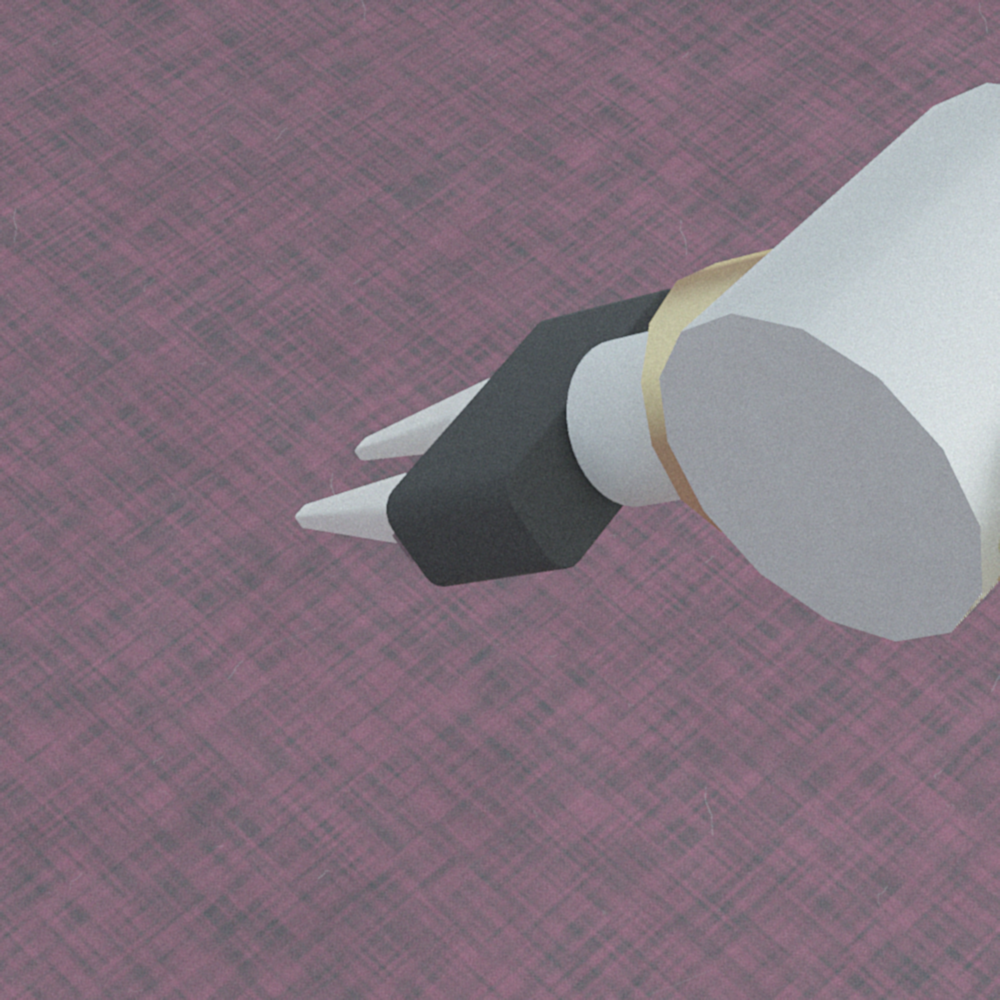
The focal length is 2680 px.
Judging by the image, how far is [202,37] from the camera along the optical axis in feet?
4.999

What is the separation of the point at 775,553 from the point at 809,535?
0.70 inches

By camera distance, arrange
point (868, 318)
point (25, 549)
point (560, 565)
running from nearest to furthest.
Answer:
1. point (868, 318)
2. point (560, 565)
3. point (25, 549)

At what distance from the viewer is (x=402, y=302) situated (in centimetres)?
140.1

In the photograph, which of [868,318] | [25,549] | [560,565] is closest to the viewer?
[868,318]

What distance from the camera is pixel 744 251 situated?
142.8 cm

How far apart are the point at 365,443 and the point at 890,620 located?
24.6cm

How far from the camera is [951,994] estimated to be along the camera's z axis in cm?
115.8

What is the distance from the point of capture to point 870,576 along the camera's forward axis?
66.3cm

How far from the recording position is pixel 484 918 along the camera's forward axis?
1.177m

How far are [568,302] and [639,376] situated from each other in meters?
0.680

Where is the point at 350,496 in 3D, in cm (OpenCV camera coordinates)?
(-4.6, -0.1, 82.4)

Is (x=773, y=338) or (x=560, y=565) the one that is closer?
(x=773, y=338)

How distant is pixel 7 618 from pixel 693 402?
2.202 ft

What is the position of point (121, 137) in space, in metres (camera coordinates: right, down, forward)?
(-0.208, -0.200, 1.473)

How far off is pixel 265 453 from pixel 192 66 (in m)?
0.286

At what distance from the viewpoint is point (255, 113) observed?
4.877ft

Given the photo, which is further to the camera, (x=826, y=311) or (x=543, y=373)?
(x=543, y=373)

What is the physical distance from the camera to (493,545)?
0.749 metres

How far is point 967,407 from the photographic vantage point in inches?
24.31

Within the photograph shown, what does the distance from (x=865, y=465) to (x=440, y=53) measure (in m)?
0.924

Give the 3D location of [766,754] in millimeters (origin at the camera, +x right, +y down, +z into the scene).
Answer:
(123, 117, 1232)
